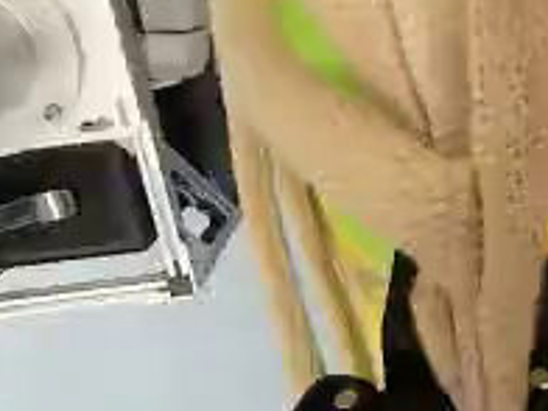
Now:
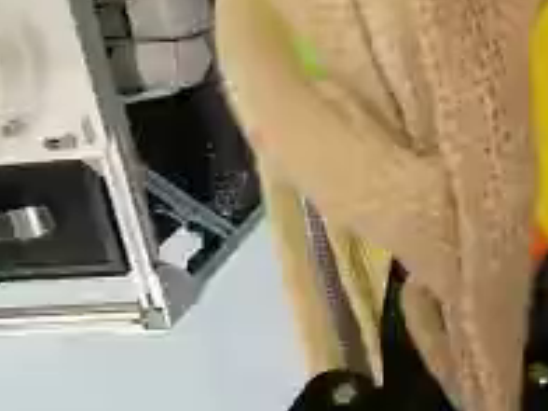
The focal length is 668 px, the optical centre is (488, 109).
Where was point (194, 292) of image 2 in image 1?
[210, 262]
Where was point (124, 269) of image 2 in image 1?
[145, 244]
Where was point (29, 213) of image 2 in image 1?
[49, 197]
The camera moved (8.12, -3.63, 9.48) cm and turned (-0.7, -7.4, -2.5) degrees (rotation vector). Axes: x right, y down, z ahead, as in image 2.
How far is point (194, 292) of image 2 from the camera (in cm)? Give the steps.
Match in image 1: (210, 262)
Lens distortion: small
Corrected for the turn = (210, 262) rotated by (0.7, 7.4, 2.5) degrees = (301, 237)
Parallax in x = 301 − 194 = 107 px
Pixels from centre = 301 − 488 = -187 px
Depth = (focal length × move right − pixels from centre × move ahead) ÷ parallax = (668 × 8.12 − (-187) × 9.48) ÷ 107 = (5424.16 − (-1772.76)) ÷ 107 = 7196.92 ÷ 107 = 67.3 cm
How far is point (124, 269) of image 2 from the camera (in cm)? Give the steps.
Match in image 1: (145, 244)
Lens distortion: small
Corrected for the turn = (145, 244) rotated by (0.7, 7.4, 2.5) degrees = (243, 216)
Parallax in x = 243 − 124 = 119 px
Pixels from centre = 243 − 488 = -245 px
Depth = (focal length × move right − pixels from centre × move ahead) ÷ parallax = (668 × 8.12 − (-245) × 9.48) ÷ 119 = (5424.16 − (-2322.6)) ÷ 119 = 7746.76 ÷ 119 = 65.1 cm
